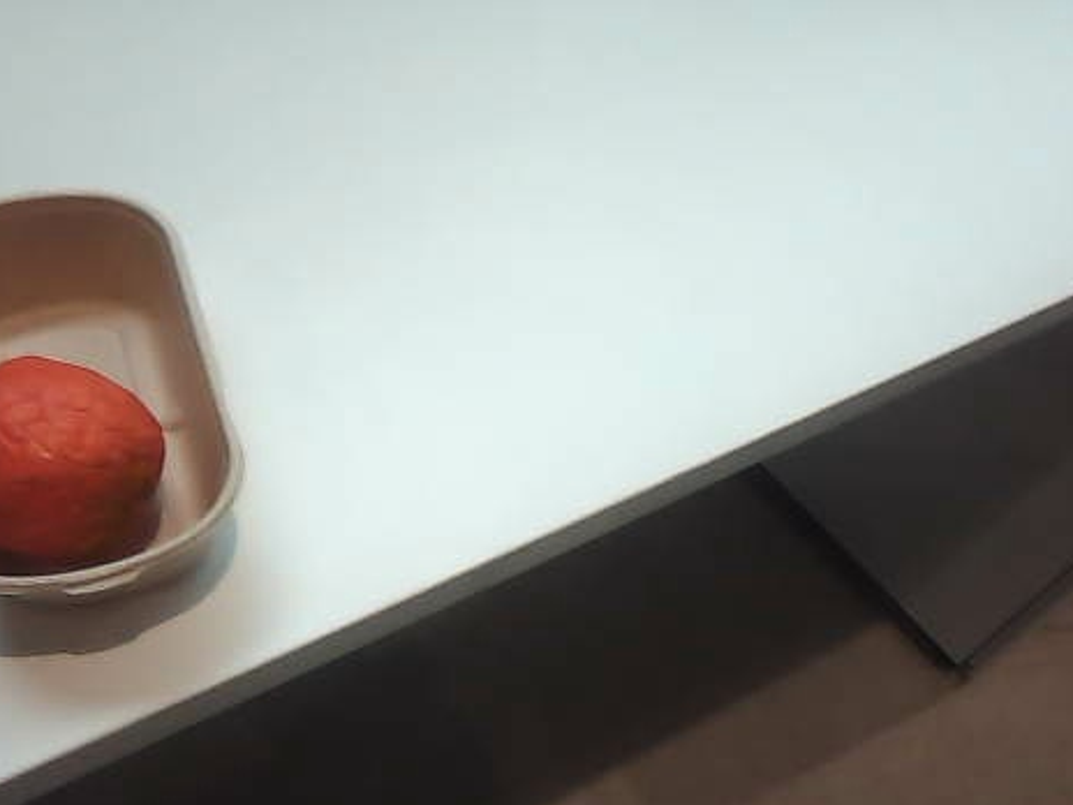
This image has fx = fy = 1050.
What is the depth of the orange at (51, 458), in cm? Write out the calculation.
True size ≈ 6.9 cm
Endpoints: (27, 557), (75, 366)
Size in pixels = sqrt((75 - 27)^2 + (557 - 366)^2) = 197 px
Depth = focal length * true size / size in pixels = 1050 * 6.9 / 197 = 36.8 cm
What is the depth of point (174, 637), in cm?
39.6
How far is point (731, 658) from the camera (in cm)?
124.4
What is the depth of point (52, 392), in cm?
36.1
